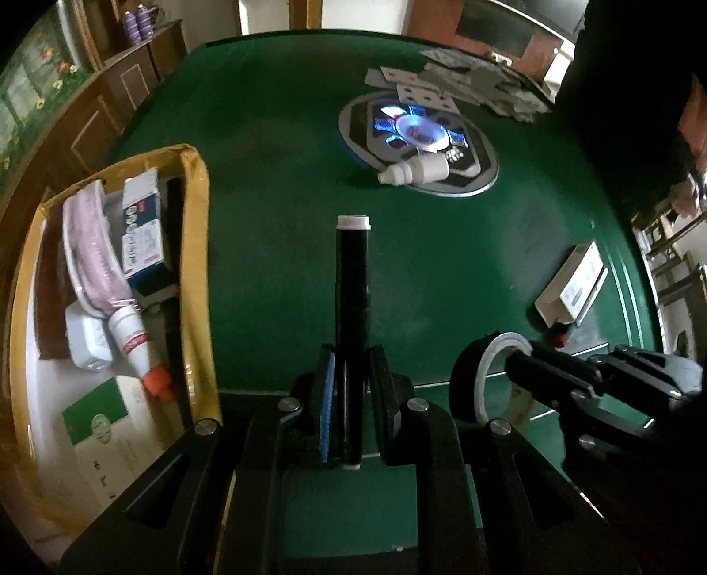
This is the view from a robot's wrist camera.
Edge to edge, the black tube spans 0.5 inches.
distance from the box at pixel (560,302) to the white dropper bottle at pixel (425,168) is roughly 7.0 inches
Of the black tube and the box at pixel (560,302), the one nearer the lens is the black tube.
